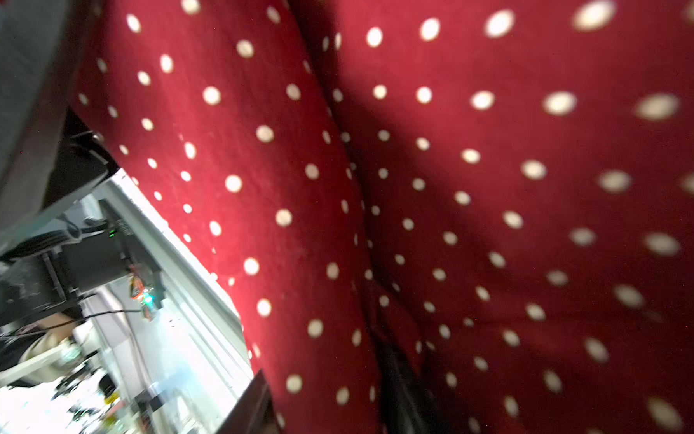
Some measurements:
[request] Distance from camera: which is greater, pixel (258, 24) or pixel (177, 273)?
1. pixel (177, 273)
2. pixel (258, 24)
[reply] 1. pixel (177, 273)
[request] From the camera, how far is pixel (366, 385)?
1. 8 cm
2. 4 cm
3. 2 cm
4. 16 cm
[reply] 1. 8 cm
[request] camera to pixel (241, 234) distance pls
1. 7 cm
2. 4 cm
[reply] 1. 7 cm
